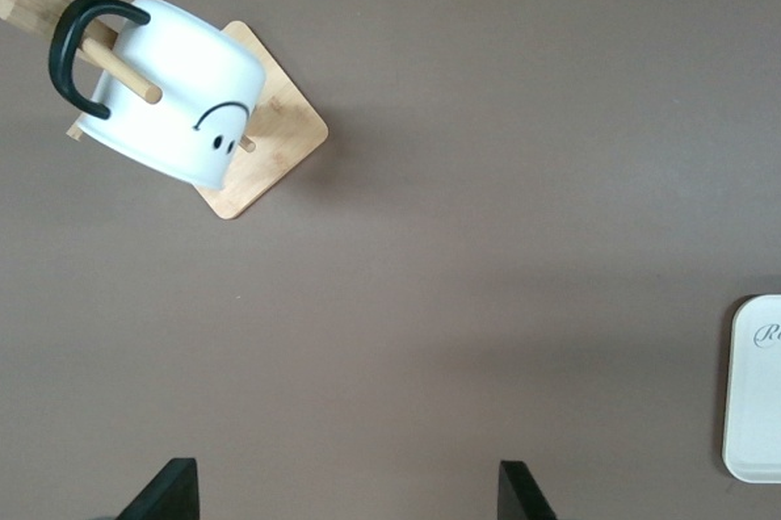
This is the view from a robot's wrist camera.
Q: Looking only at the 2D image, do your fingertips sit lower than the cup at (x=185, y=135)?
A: yes
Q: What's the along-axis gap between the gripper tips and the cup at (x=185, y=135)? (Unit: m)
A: around 0.14 m
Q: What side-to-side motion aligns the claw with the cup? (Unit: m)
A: left by 0.10 m
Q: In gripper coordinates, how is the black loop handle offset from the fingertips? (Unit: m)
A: left by 0.14 m, up by 0.20 m, forward by 0.11 m
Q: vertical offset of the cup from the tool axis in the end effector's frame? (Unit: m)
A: up by 0.14 m
